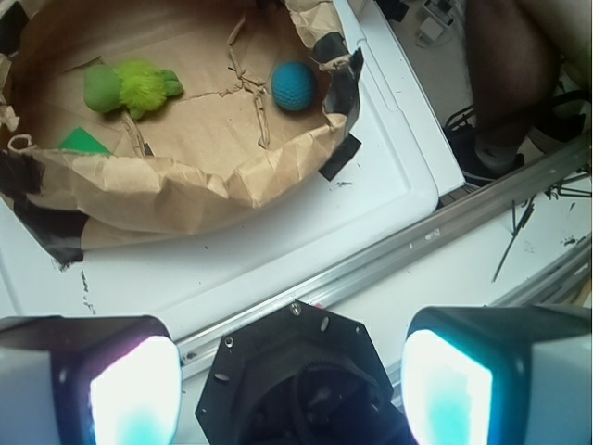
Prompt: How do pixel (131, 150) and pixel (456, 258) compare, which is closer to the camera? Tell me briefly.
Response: Pixel (131, 150), by the look of it.

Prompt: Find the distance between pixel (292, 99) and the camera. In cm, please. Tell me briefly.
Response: 26.2 centimetres.

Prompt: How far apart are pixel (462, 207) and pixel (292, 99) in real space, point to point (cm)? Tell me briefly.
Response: ~20.4 centimetres

